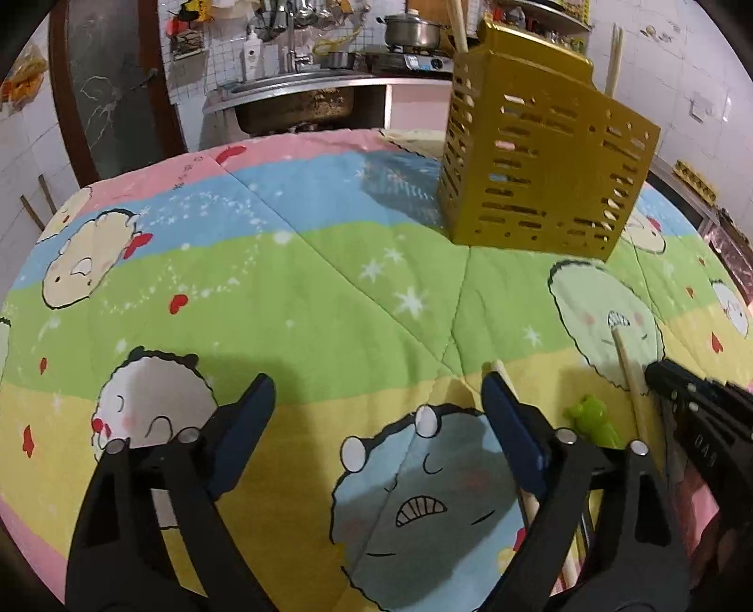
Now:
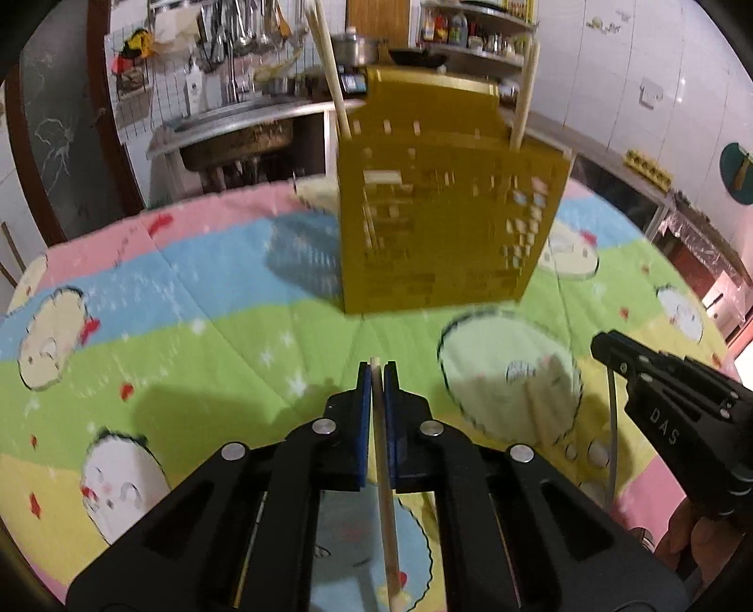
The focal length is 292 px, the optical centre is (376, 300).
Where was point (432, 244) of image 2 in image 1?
[550, 177]
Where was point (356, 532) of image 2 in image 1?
[479, 478]
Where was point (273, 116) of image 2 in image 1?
[335, 84]
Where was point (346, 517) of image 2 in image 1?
[468, 459]
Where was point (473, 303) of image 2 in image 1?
[570, 254]
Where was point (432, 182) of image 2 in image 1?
[559, 115]
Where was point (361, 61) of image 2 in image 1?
[423, 43]
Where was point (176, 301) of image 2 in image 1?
[254, 214]
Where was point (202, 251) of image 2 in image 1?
[284, 174]
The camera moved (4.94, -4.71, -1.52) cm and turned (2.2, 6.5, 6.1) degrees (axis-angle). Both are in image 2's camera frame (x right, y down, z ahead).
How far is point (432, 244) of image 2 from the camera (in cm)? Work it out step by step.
Same point in image 1: (550, 177)
Lens distortion: too large to triangulate
Estimated depth ≈ 17.9 cm
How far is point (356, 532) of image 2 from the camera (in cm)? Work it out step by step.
Same point in image 1: (479, 478)
Lens distortion: too large to triangulate
Estimated depth ≈ 11.5 cm
